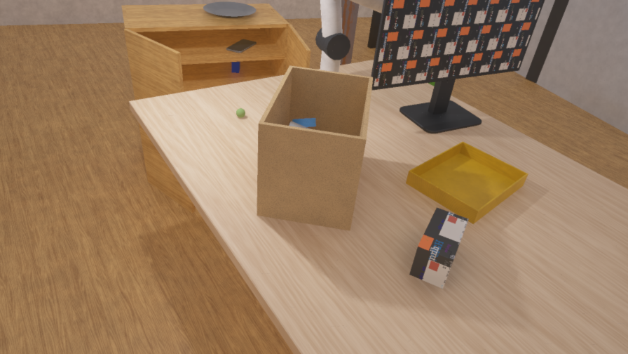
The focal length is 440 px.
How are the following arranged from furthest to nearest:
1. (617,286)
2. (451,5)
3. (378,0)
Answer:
(378,0)
(451,5)
(617,286)

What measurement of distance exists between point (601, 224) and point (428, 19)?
2.133 feet

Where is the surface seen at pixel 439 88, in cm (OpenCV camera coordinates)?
(38.0, -26.6, 134.3)

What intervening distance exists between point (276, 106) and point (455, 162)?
53.4cm

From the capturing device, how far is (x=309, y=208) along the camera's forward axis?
0.911 meters

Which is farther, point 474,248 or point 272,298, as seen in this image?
point 474,248

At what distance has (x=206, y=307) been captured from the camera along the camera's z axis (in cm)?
154.4

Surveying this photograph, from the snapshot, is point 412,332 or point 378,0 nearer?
point 412,332

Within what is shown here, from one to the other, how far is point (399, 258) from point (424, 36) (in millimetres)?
637

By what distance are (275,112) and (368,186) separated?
11.78 inches

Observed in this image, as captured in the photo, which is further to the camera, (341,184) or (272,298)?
(341,184)

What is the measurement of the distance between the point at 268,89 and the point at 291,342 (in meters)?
0.938

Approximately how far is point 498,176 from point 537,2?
57.1 centimetres

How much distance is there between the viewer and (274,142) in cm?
83.5

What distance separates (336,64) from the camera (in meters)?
1.447

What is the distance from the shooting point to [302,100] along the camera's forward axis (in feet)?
3.606

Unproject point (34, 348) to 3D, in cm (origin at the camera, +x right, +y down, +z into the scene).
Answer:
(-86.0, 52.6, 137.0)

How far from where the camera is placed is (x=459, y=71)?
1327mm

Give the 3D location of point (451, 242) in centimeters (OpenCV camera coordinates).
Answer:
(25.0, 12.0, 81.3)

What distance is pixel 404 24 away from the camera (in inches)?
44.94

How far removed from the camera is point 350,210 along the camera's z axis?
0.898 meters

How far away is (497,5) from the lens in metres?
1.249

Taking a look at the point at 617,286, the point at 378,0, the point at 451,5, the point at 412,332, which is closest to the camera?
the point at 412,332
